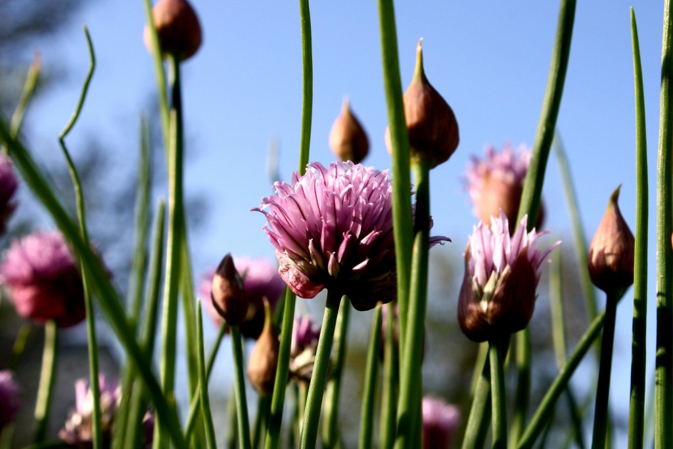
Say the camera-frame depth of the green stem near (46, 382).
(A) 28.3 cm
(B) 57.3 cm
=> A
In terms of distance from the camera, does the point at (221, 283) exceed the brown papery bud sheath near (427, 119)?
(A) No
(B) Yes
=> B
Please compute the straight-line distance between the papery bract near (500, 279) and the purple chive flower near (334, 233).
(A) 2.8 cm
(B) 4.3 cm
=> A
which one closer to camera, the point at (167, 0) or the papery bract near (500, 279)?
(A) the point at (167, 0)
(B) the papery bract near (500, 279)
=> B
